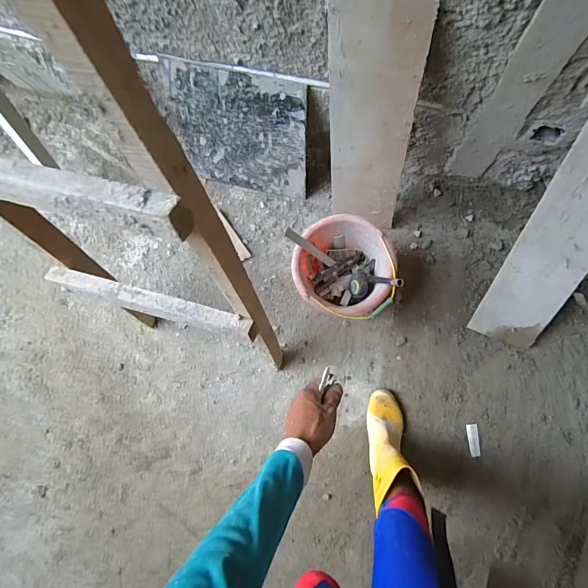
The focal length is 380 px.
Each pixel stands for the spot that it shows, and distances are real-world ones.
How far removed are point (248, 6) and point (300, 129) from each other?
0.336m

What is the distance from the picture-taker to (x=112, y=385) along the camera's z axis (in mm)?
1335

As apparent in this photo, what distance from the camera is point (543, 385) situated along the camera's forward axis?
3.694 feet

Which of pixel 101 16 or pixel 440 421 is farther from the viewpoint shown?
pixel 440 421

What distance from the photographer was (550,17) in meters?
0.617

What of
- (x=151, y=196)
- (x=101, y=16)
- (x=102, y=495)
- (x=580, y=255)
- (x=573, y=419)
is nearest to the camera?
(x=101, y=16)

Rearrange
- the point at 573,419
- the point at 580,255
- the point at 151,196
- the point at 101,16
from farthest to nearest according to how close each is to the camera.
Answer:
the point at 573,419
the point at 580,255
the point at 151,196
the point at 101,16

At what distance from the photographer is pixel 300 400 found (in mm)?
551

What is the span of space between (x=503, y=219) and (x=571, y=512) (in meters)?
0.956

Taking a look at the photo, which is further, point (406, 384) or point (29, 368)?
point (29, 368)

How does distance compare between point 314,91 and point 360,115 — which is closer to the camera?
point 360,115

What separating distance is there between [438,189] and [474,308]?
423 mm

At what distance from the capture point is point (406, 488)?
81.4 cm

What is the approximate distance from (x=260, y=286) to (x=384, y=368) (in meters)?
0.500

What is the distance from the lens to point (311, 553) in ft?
3.778

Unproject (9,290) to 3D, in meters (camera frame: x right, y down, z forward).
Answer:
(-1.019, -0.004, 1.502)

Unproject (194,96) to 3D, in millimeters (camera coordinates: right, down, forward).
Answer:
(-275, -564, 1158)

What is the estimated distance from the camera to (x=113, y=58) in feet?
1.262

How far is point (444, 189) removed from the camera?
1.258 meters

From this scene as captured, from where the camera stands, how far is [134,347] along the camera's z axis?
135.7 centimetres

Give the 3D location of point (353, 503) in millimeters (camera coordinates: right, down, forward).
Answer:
(194, 662, 1142)

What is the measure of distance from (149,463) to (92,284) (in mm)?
674

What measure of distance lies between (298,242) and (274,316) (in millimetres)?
296
